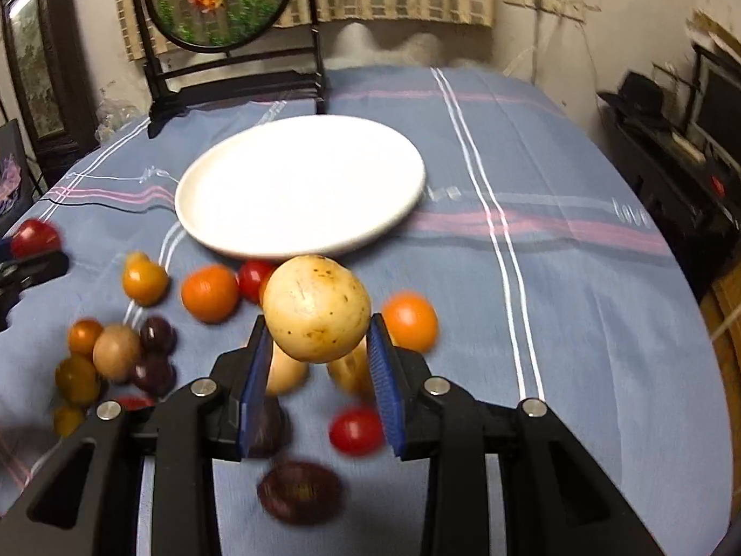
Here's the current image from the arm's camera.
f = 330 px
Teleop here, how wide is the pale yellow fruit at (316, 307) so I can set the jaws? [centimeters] Roughly 3.7 centimeters.
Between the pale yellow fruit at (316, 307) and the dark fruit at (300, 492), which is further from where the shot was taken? It's the dark fruit.
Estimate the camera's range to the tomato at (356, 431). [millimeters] Maybe 148 millimeters.
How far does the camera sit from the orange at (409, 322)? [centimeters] Maybe 18.8 centimeters.
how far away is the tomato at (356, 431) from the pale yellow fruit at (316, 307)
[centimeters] approx 9.2 centimeters
